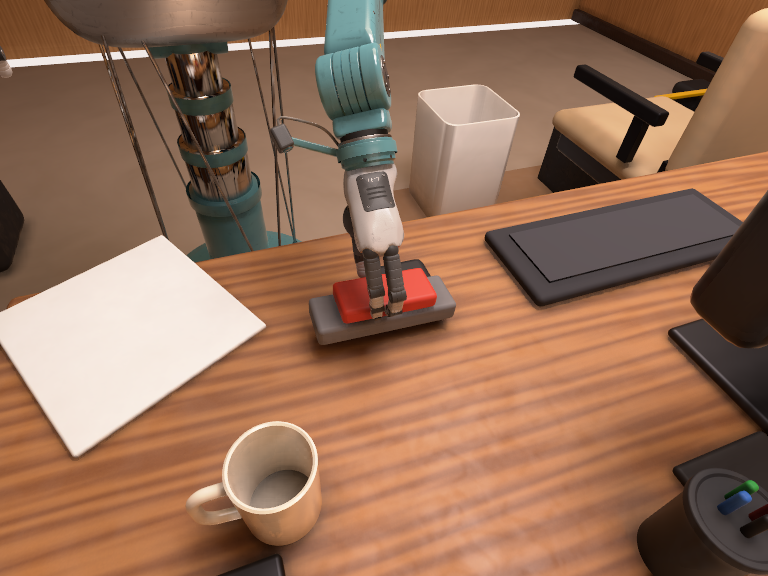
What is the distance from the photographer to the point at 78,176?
2101 millimetres

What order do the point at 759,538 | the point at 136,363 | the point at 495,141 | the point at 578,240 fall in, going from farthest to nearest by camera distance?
the point at 495,141, the point at 578,240, the point at 136,363, the point at 759,538

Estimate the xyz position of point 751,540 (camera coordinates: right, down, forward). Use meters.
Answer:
(0.272, 0.187, 0.333)

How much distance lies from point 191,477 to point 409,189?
5.905 feet

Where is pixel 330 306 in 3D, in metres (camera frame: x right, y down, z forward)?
(-0.065, 0.023, 0.548)

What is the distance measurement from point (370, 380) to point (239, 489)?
191mm

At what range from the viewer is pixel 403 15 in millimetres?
3698

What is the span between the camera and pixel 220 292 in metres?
0.614

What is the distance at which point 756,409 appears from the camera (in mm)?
513

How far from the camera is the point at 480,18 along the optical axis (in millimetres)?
3935

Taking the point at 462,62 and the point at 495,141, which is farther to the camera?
the point at 462,62

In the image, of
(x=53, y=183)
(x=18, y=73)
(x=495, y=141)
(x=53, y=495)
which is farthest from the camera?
(x=18, y=73)

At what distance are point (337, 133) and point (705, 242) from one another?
0.614 m

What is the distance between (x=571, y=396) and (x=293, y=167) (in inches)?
77.40

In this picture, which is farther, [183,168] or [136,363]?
[183,168]

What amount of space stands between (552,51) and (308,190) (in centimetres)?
266.5

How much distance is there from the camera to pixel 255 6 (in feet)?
2.472

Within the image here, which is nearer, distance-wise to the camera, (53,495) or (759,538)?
(759,538)

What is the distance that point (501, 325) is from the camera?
60.4 centimetres

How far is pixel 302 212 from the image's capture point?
197.9 cm

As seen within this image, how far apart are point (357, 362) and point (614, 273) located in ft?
1.307

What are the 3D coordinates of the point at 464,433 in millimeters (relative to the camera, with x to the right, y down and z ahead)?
(88, 160, 494)

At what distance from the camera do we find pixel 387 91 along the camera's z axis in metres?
0.463
